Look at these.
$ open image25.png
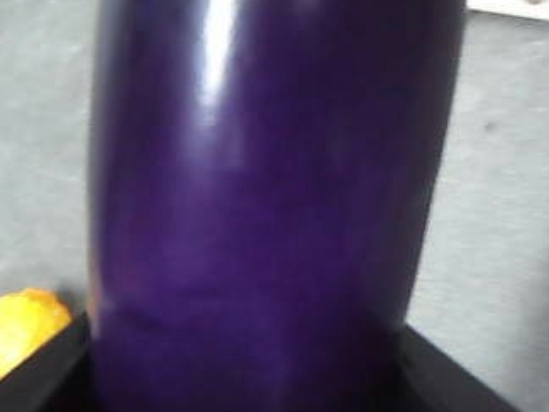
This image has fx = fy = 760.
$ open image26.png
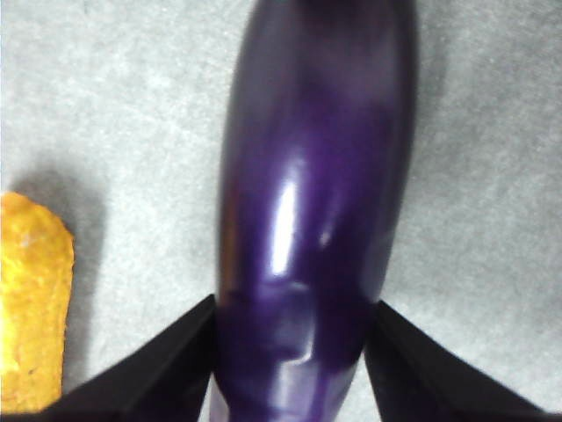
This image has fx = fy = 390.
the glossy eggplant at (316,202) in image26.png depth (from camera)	7.6 centimetres
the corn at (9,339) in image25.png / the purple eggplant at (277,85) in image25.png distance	29.5 centimetres
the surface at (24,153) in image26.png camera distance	14.1 centimetres
